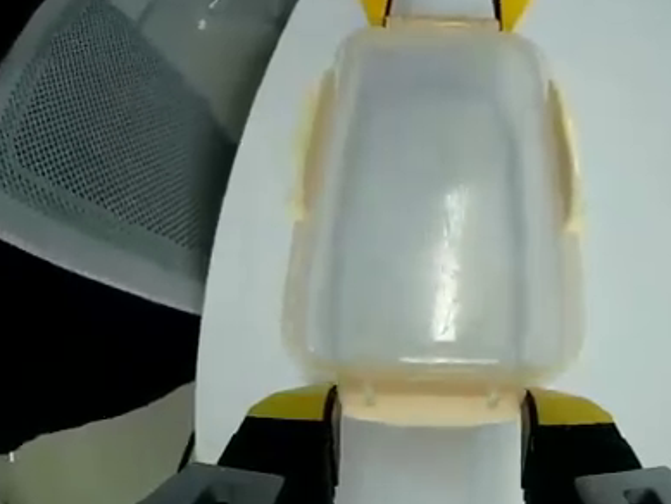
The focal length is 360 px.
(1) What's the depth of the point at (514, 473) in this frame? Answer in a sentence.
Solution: It's 15.1 cm away.
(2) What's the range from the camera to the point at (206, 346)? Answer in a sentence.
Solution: I'd estimate 21.4 cm.
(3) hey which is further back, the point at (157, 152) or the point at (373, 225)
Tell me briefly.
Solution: Looks like the point at (157, 152).
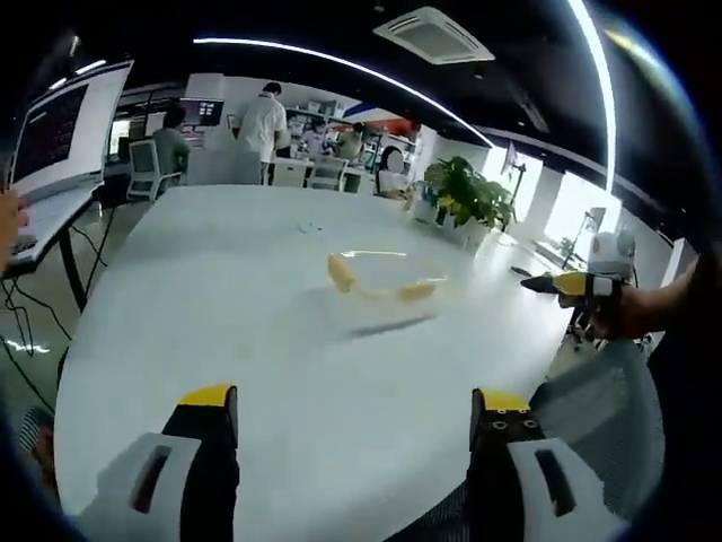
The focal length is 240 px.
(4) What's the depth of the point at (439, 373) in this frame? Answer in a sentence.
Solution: It's 27.4 cm away.
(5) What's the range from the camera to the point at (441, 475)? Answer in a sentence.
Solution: I'd estimate 15.4 cm.
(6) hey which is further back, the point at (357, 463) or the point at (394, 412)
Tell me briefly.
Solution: Looks like the point at (394, 412).
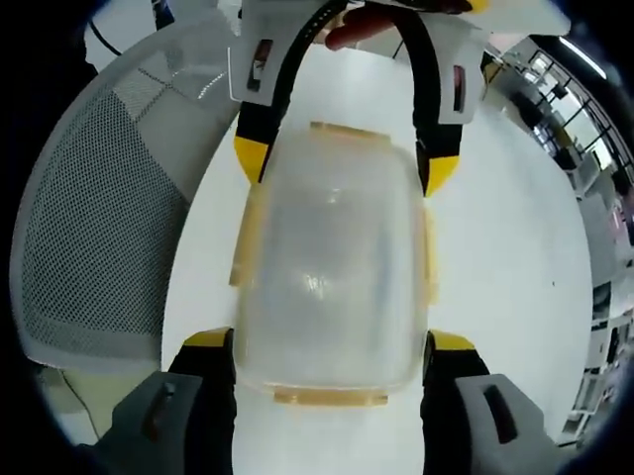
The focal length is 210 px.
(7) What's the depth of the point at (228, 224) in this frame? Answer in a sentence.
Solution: It's 18.5 cm away.
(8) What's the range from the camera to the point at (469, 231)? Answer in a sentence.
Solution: I'd estimate 21.2 cm.
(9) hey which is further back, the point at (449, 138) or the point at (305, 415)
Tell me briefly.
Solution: Looks like the point at (305, 415).
